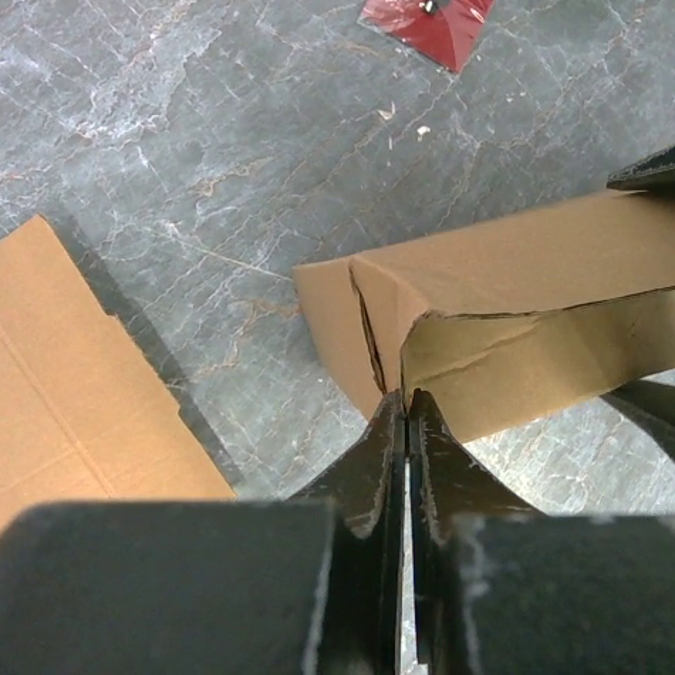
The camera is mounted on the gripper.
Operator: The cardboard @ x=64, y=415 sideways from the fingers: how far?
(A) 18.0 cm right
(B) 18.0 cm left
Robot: B
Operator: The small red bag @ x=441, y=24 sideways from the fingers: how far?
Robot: 2.0 cm right
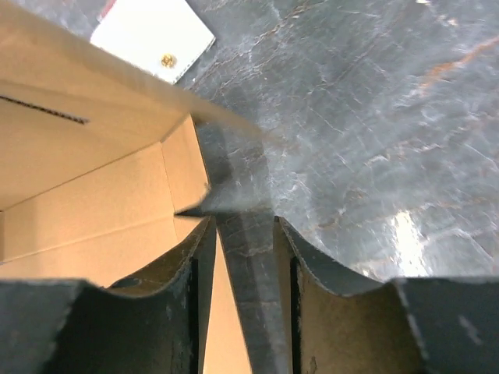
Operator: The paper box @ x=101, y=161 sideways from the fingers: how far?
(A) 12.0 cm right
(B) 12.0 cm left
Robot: B
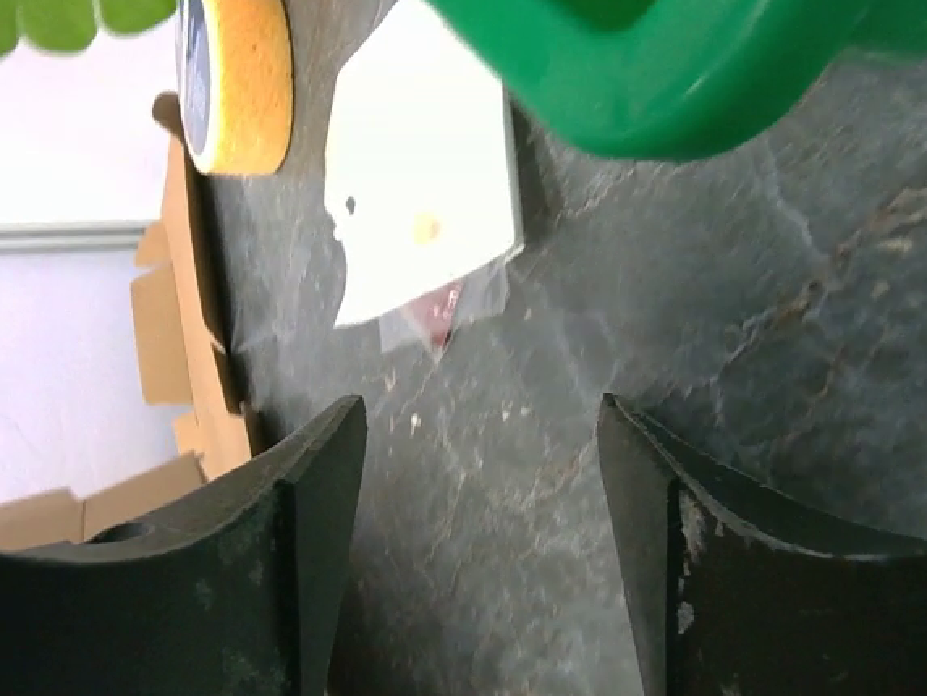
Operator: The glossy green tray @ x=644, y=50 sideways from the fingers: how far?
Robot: 1.6 cm right
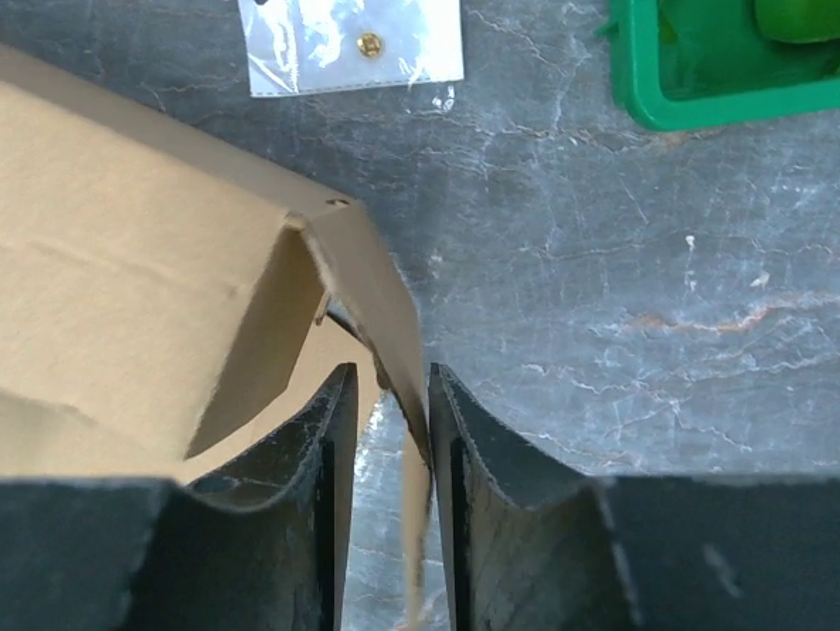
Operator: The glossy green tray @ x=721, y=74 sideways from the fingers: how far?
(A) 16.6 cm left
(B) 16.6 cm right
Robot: B
